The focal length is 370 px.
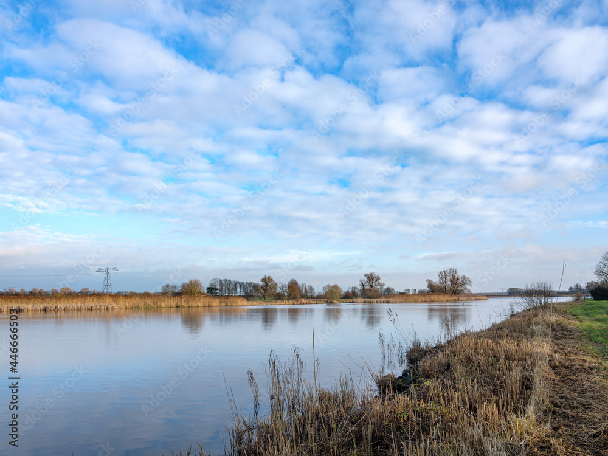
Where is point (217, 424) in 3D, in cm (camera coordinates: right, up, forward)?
(-161, -366, 682)

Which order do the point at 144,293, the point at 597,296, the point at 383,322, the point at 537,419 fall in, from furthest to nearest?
the point at 144,293 > the point at 597,296 > the point at 383,322 > the point at 537,419

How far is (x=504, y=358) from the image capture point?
775 cm

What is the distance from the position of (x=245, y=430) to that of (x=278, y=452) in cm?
107

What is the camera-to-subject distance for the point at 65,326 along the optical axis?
2206 centimetres

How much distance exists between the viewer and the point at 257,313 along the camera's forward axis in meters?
37.5

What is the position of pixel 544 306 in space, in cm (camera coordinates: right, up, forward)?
(1300, -422, 1983)

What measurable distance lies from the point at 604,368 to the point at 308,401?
5.84 meters

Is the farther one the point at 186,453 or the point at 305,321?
the point at 305,321

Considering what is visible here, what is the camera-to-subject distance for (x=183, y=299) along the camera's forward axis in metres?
46.6

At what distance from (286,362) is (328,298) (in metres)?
68.2

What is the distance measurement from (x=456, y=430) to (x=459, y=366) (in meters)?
3.24

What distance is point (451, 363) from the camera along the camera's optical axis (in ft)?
27.3

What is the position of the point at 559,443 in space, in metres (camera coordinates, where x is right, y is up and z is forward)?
(2.83, -2.39, 4.07)

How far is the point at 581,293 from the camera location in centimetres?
4075

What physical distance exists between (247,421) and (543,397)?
188 inches

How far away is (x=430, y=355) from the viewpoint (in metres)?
10.5

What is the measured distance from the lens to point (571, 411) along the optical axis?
196 inches

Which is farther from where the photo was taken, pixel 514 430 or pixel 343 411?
pixel 343 411

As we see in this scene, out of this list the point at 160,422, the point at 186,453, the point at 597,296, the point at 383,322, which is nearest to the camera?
the point at 186,453

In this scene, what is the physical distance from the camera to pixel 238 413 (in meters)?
7.23

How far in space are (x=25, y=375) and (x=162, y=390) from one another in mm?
4615

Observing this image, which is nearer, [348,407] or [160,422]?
[348,407]
